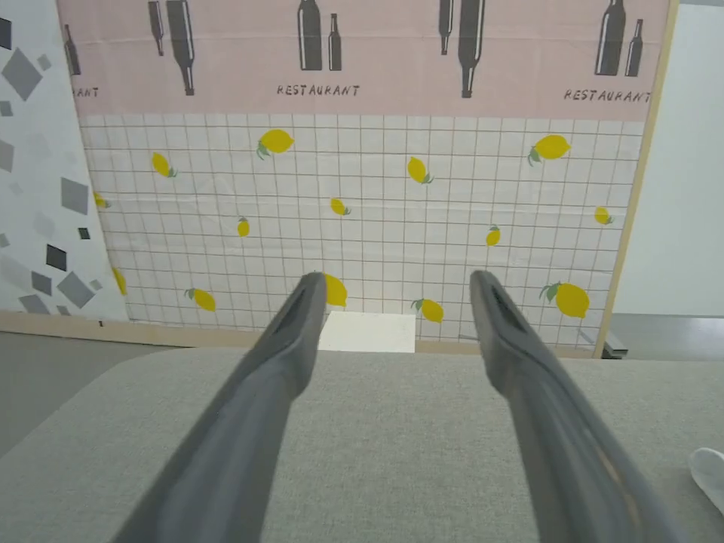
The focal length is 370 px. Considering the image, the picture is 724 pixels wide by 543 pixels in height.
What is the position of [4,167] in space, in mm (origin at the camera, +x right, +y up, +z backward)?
(-897, 260, -930)

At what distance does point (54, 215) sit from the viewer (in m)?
0.965

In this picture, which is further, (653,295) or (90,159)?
(653,295)

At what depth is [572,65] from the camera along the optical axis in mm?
691

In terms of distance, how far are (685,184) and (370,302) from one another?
874 mm

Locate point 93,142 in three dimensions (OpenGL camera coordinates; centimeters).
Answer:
(-63.3, 30.3, -87.9)

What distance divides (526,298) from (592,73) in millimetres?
500

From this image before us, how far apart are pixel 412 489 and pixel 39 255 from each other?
120.1cm

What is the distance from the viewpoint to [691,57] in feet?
2.570

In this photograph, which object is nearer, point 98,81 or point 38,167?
point 98,81

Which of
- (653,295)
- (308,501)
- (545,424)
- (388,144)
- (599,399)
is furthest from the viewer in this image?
(653,295)

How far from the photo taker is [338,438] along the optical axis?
1.005ft

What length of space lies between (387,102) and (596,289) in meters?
0.645

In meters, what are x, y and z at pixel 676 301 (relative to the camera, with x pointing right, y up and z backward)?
(0.911, -0.087, -1.014)

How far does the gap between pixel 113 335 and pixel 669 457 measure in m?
1.264

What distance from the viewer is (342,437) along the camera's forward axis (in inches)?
12.05

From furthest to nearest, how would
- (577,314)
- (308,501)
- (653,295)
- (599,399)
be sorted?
(653,295) → (577,314) → (599,399) → (308,501)

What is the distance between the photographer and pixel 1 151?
91.4 cm

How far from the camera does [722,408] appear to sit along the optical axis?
1.026 ft

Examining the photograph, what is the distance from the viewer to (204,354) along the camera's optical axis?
456 millimetres

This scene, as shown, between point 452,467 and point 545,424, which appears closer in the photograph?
point 545,424

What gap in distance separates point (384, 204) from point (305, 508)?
679 millimetres

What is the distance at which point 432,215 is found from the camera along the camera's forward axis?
2.760 feet
